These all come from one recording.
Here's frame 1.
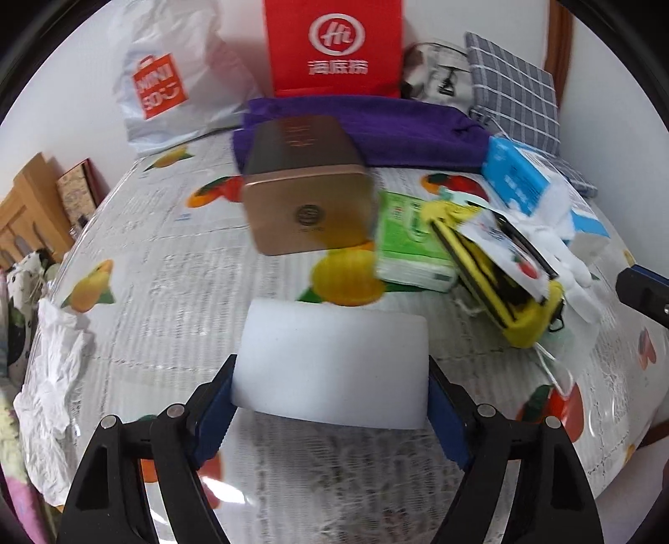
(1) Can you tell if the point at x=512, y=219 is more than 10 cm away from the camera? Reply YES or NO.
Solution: YES
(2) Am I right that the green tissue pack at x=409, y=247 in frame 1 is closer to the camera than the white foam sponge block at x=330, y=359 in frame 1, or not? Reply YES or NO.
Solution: NO
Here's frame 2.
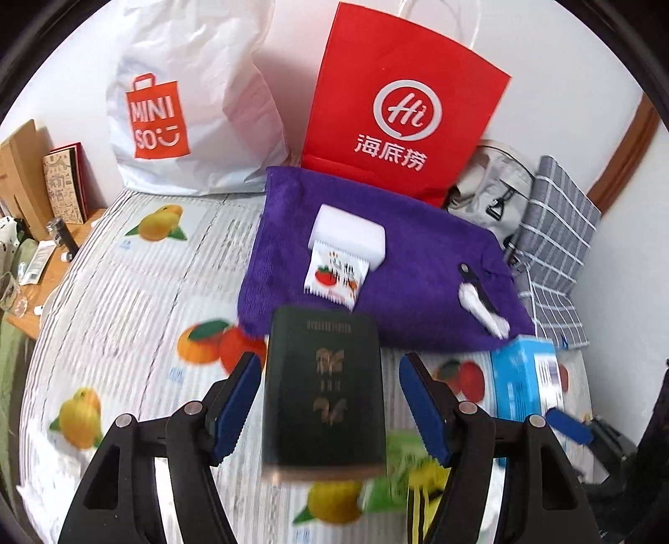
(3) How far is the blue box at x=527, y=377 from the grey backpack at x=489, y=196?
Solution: 28.8 cm
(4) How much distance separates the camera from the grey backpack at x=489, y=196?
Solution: 34.1 cm
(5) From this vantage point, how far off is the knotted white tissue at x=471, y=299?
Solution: 27.7 cm
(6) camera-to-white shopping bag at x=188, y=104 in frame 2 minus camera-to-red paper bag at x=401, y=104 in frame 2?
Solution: -7.3 cm
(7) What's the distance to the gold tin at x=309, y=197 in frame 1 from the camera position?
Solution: 14.6 cm
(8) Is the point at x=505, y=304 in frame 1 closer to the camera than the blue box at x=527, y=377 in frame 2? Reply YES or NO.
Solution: YES
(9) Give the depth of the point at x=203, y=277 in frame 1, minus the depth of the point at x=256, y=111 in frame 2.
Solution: -4.9 cm
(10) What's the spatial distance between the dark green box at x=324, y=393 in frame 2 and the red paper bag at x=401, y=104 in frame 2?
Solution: 30.9 cm
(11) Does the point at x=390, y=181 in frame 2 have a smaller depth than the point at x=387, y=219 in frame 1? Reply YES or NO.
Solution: NO
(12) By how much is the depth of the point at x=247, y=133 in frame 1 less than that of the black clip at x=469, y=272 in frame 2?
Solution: 12.1 cm
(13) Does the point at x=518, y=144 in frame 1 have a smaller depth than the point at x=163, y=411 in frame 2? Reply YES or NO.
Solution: NO
